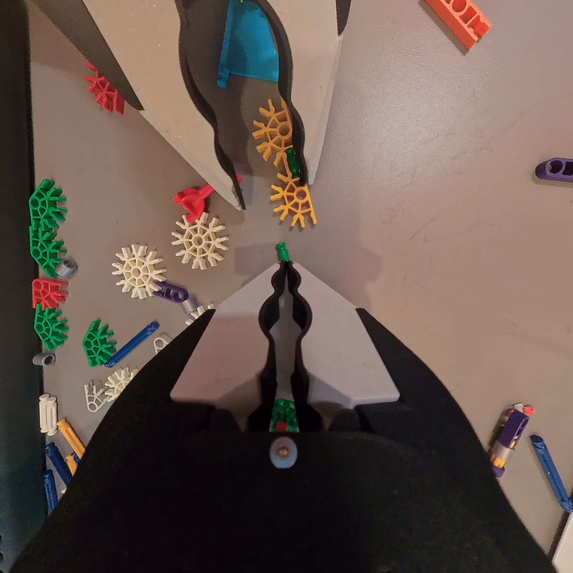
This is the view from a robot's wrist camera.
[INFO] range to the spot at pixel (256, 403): 0.072 meters
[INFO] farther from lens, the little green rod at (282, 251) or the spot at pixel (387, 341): The little green rod at (282, 251)
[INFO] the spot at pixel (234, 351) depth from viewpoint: 0.076 meters
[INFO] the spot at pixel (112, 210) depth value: 0.169 meters
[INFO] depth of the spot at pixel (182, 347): 0.078 meters
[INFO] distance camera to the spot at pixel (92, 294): 0.182 meters
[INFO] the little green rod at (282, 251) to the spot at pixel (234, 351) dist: 0.090 meters
